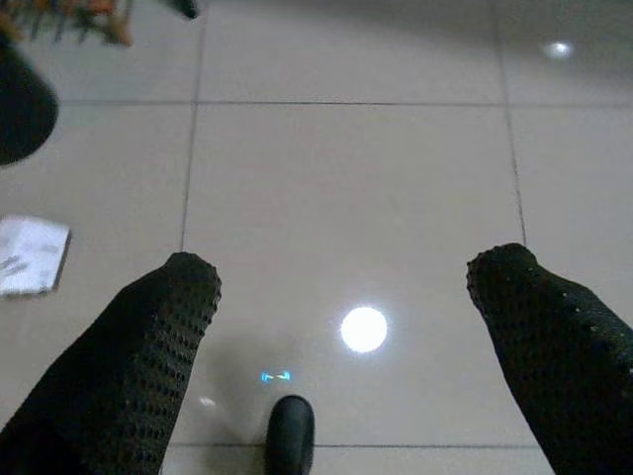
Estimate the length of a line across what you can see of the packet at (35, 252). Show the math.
True size ≈ 11.9 cm
Edge pixels: (35, 217), (35, 294)
Apparent size = 294 − 217 = 77 px
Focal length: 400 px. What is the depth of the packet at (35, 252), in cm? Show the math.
Depth = focal length × true size ÷ apparent size = 400 × 11.9 ÷ 77 = 61.8 cm
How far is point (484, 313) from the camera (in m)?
0.10
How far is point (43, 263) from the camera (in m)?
0.60
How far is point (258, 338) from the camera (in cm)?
61.4
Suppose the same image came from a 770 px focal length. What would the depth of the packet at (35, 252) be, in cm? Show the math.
Depth = focal length × true size ÷ apparent size = 770 × 11.9 ÷ 77 = 119.0 cm
